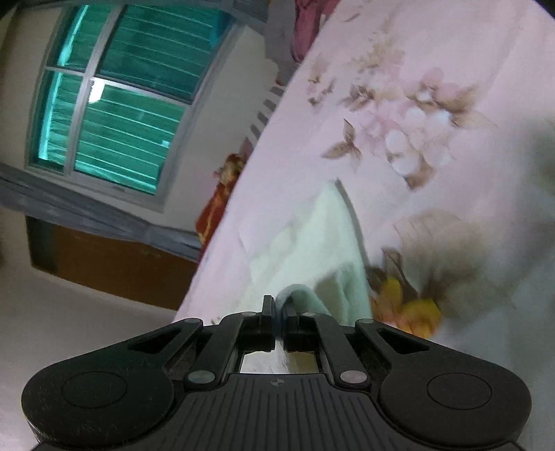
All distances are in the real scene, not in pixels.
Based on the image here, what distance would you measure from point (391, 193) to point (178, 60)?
1850mm

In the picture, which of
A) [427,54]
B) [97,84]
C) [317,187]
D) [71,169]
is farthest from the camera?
[71,169]

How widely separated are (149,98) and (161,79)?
0.16m

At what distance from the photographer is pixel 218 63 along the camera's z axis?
1365 mm

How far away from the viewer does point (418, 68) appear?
14.1cm

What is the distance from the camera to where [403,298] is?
129mm

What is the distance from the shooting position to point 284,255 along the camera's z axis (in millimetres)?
245

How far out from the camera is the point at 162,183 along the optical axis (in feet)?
5.90

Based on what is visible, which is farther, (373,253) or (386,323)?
(373,253)

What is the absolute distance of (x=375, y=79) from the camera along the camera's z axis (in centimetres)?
18.5

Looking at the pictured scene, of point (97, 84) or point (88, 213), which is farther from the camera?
point (88, 213)

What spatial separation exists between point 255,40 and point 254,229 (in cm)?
160.3

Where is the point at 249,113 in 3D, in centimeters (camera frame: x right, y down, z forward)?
(-19.6, -87.2, 160.3)

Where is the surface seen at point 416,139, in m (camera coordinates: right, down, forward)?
(0.089, -0.065, 0.140)

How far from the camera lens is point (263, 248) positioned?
292 mm

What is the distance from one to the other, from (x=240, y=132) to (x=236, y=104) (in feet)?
0.67

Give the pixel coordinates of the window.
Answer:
(114, 115)

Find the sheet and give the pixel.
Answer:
(451, 52)

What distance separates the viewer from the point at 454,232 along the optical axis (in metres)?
0.11
